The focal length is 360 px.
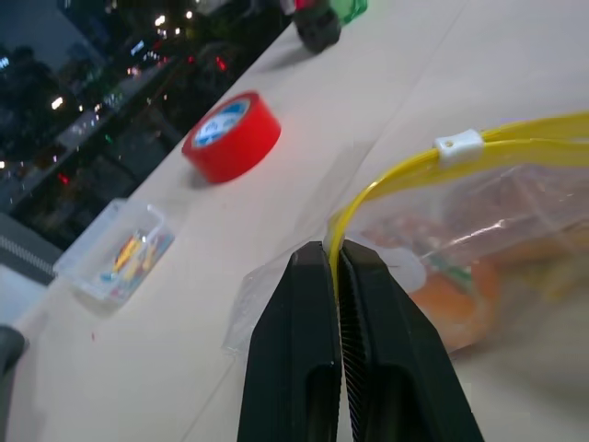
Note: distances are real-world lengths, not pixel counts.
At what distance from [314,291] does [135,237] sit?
38.6 cm

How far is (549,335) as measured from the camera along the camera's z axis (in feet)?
0.463

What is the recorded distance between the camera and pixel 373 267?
0.077 metres

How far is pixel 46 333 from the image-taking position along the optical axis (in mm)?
395

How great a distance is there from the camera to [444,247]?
0.538ft

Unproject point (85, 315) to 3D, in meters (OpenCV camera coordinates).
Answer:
(-0.218, 0.097, 0.376)

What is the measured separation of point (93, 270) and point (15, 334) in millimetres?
97

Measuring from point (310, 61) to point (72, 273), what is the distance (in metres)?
0.411

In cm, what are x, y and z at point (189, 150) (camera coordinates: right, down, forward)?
(-11.7, -8.1, 40.7)

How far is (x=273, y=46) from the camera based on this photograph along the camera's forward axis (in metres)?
0.665

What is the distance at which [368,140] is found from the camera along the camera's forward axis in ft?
1.000

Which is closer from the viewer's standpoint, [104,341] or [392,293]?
[392,293]

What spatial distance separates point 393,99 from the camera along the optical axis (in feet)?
1.067

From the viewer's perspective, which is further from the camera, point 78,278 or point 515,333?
point 78,278

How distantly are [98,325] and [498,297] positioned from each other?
0.345 metres

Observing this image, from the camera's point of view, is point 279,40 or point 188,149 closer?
point 188,149

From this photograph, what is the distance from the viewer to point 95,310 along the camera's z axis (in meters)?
0.372

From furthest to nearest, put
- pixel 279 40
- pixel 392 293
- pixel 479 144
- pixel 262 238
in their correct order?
pixel 279 40, pixel 262 238, pixel 479 144, pixel 392 293

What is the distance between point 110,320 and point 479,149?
349 mm

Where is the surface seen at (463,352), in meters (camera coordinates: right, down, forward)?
(0.072, 0.055, 0.153)

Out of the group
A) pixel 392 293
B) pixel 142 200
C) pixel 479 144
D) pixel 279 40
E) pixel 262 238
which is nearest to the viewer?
pixel 392 293

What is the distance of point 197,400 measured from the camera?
0.218 metres

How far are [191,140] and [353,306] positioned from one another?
39.4 cm
